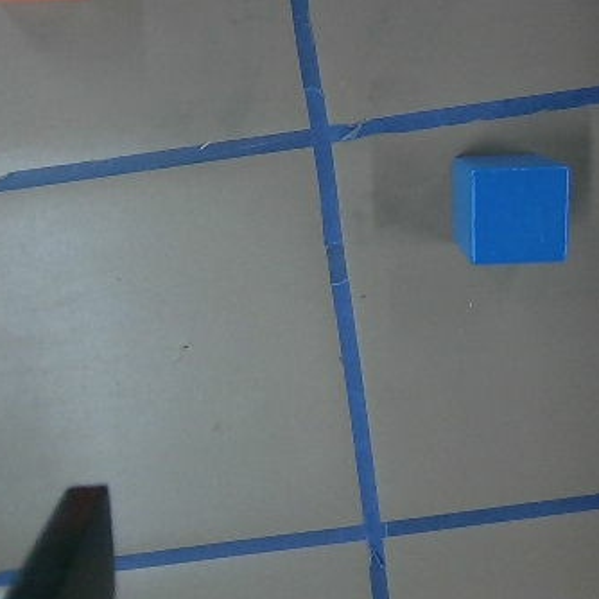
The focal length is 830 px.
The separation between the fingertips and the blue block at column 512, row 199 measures 0.277 metres.
